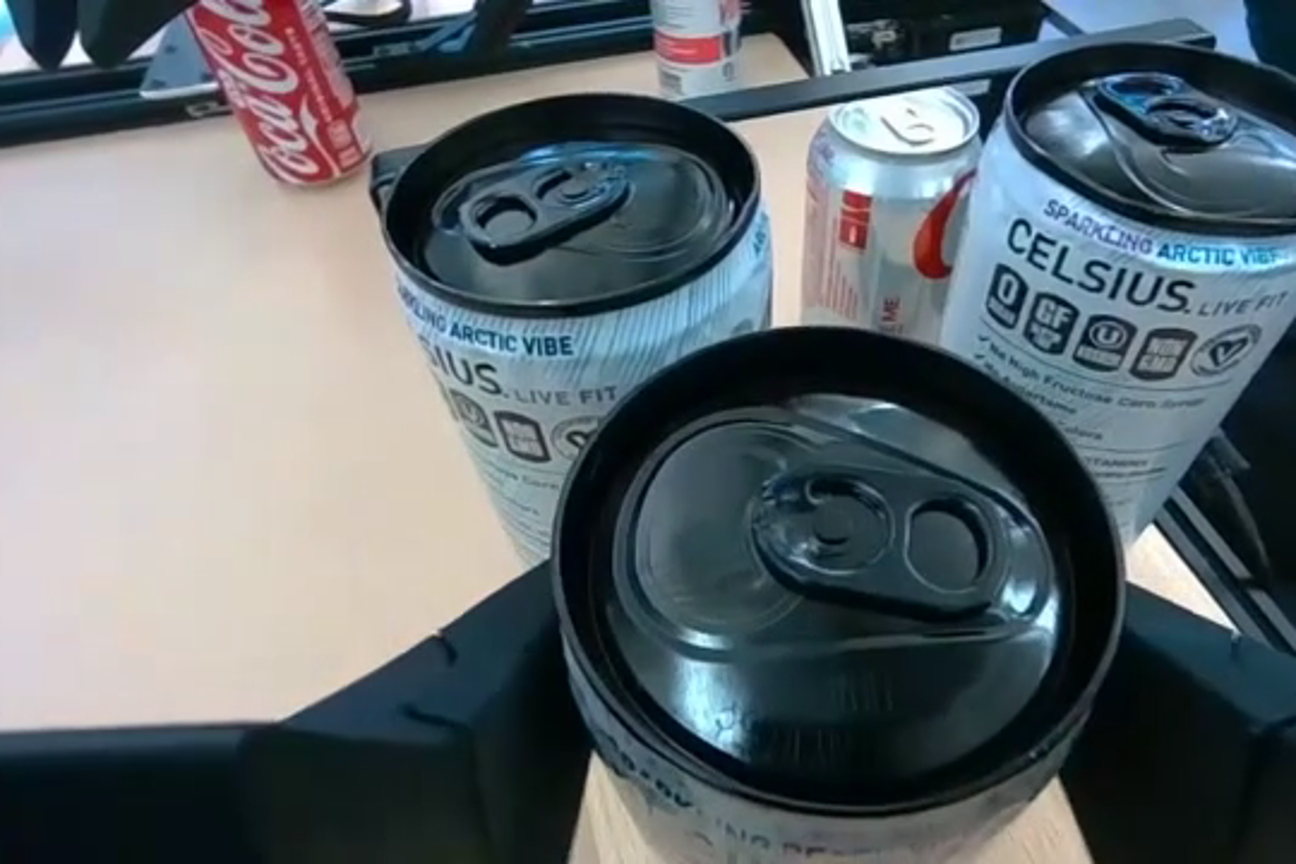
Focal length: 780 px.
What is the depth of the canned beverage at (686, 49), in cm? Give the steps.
Physical size ≈ 5.8 cm
Edge pixels: (656, 49), (740, 49)
Apparent size = 740 - 656 = 84 px
Distance from the camera = focal length * physical size / apparent size = 780 * 5.8 / 84 = 53.9 cm
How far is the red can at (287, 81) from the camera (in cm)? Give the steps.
Physical size ≈ 6.5 cm
Edge pixels: (232, 106), (339, 59)
Apparent size = sqrt((339 - 232)^2 + (106 - 59)^2) = 117 px
Distance from the camera = focal length * physical size / apparent size = 780 * 6.5 / 117 = 43.3 cm
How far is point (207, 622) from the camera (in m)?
0.304
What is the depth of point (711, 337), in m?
0.108
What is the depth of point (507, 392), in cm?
10.9
